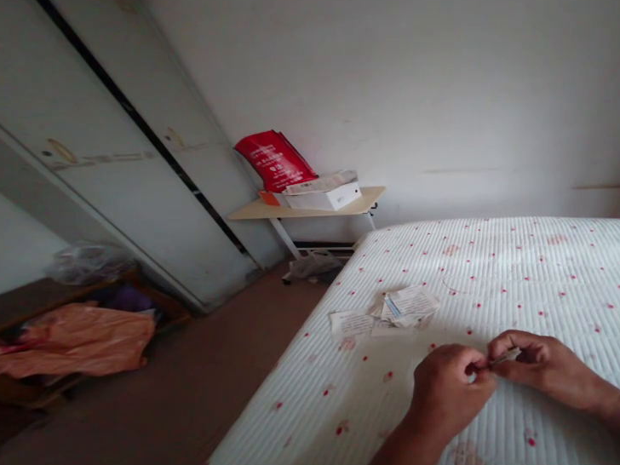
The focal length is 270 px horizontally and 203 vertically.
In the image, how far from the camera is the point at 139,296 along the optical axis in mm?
1665

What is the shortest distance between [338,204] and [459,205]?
1.963ft

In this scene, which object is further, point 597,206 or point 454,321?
point 597,206

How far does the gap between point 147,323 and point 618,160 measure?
7.245 ft

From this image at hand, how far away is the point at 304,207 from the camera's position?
142.9 cm

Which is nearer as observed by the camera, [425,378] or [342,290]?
[425,378]

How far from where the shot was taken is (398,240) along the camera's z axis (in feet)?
2.165

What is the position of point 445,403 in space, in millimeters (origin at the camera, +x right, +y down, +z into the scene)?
(118, 211, 209)

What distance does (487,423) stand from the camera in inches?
8.87

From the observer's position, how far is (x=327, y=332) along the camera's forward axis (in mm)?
453

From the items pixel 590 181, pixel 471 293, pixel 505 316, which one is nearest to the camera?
pixel 505 316

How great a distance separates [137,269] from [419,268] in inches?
57.42

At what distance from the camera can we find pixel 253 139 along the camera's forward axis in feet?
4.774

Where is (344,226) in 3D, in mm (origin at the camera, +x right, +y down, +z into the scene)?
(219, -48, 1781)

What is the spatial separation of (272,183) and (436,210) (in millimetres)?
842

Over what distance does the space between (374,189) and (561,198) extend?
88.4cm

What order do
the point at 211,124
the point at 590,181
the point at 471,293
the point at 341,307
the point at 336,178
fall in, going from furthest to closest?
the point at 211,124 → the point at 336,178 → the point at 590,181 → the point at 341,307 → the point at 471,293

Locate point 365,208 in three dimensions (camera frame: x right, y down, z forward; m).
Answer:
(0.261, -0.159, 1.313)

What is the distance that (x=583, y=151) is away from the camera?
0.791 metres

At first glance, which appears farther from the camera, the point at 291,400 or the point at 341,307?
the point at 341,307

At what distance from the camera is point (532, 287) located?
368mm

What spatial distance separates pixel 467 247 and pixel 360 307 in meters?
0.297

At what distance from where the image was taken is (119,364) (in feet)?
4.709
